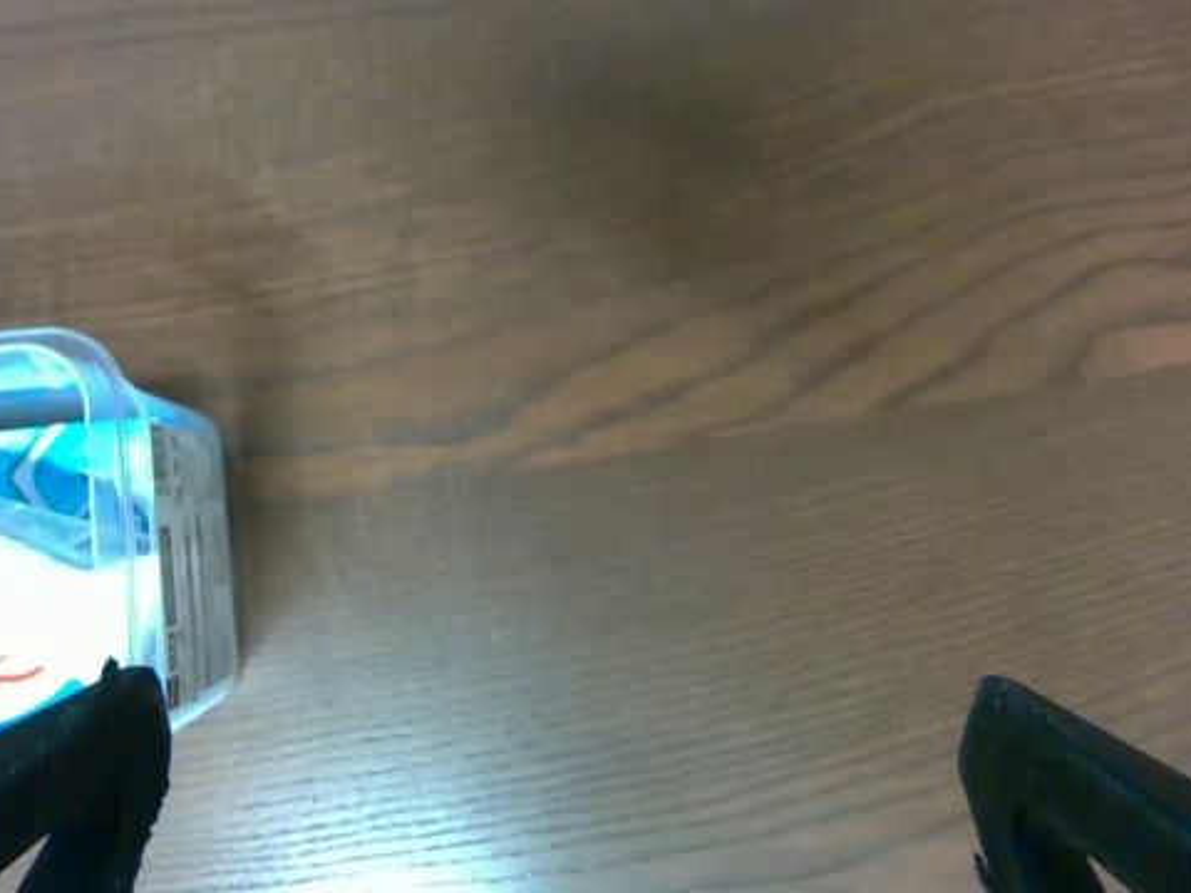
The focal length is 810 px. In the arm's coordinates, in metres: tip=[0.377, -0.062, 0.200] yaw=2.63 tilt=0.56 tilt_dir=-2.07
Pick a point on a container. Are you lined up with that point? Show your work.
Container: pixel (1, 413)
Where the gripper would land: (568, 607)
Error right in the picture ≈ -0.192 m
Error up in the picture ≈ 0.066 m
Picture right, in the arm's axes = (cos(yaw), sin(yaw)) = (cos(2.63), sin(2.63)) = (-0.872, 0.490)
Picture up, in the arm's axes = (-sin(yaw), cos(yaw)) = (-0.490, -0.872)
Move = error right × picture right + error up × picture up = -0.192 × (-0.872, 0.490) + 0.066 × (-0.490, -0.872) = (0.135, -0.152) m
Goal = tip + move = (0.377, -0.062) + (0.135, -0.152) = (0.512, -0.214) m
Length of the move = √(0.135² + (-0.152)²) = 0.203 m
Lined up (within 0.02 m)? 0.203 ≥ 0.02, so no
